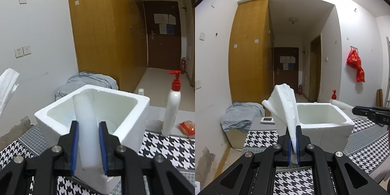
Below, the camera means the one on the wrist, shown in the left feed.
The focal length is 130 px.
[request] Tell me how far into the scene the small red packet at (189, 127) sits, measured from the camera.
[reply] roughly 32.6 cm
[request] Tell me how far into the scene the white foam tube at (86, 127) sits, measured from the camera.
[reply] roughly 12.3 cm
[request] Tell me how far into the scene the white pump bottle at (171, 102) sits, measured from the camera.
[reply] roughly 29.7 cm
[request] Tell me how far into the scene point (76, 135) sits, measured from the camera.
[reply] roughly 10.0 cm
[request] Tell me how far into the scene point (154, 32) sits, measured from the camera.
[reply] roughly 301.8 cm
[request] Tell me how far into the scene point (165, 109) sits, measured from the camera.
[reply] roughly 46.7 cm
